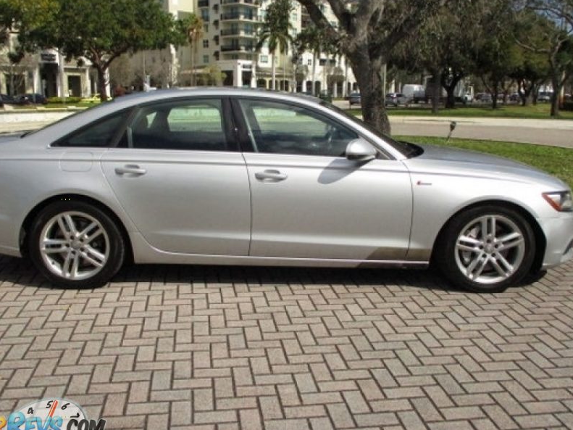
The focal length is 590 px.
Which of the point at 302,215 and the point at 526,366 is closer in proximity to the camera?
the point at 526,366

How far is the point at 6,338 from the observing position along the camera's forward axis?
3.85 metres

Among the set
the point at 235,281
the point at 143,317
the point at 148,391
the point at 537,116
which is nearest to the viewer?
the point at 148,391

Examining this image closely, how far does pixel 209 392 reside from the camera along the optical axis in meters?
3.26

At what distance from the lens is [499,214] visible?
4.78m

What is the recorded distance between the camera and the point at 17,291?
4.72 metres

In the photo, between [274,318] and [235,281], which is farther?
[235,281]

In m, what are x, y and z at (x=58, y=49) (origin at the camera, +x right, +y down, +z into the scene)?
(-17.70, -12.81, 45.30)

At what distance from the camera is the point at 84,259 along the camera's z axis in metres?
4.73

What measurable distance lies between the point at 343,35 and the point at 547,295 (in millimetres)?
8109

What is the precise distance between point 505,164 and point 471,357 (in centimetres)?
207

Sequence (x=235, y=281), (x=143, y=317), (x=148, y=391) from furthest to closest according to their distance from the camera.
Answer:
(x=235, y=281) > (x=143, y=317) > (x=148, y=391)

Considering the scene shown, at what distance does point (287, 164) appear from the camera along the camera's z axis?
183 inches

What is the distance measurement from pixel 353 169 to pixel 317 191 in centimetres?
34

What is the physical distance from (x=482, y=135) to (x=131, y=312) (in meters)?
18.2

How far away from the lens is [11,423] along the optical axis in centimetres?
292

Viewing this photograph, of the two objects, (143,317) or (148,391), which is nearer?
(148,391)

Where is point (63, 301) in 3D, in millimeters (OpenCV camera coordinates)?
(-1718, 664, 4528)

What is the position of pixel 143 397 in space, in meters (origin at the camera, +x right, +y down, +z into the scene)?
(-0.77, 0.98, 3.19)

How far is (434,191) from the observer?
15.5ft

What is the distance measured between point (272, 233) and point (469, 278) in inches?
64.7

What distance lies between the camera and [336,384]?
3.39 m

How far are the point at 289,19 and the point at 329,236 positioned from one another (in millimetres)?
12356
